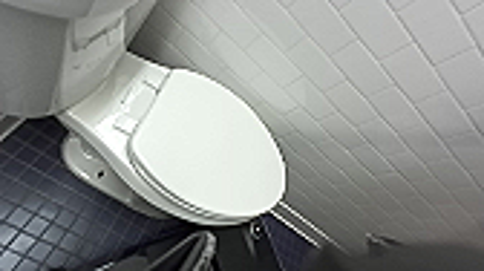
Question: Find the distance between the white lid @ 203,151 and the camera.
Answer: About 639 millimetres.

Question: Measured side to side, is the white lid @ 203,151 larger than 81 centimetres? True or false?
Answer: false

